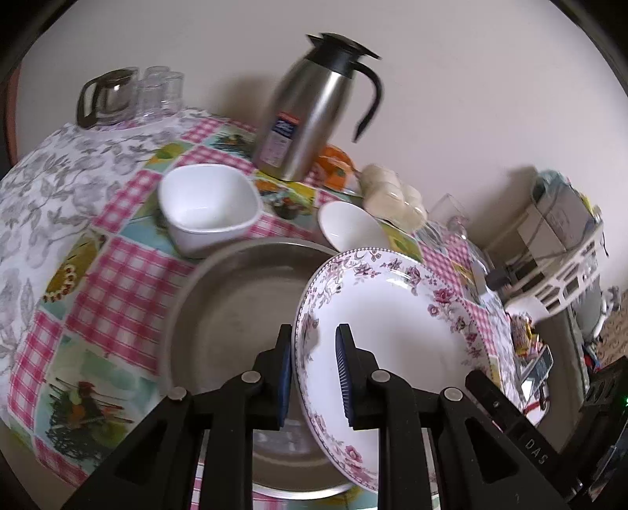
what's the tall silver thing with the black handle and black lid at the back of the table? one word Thermos
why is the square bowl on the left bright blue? It isn't blue, the square bowl on the left is white.
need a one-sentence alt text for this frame A robot gripper holds a floral-rimmed plate over a metal pan on a table with a patterned cloth.
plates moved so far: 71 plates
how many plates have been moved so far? 71 plates
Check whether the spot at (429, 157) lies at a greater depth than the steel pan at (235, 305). Yes
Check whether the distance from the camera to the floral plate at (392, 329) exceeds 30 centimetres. No
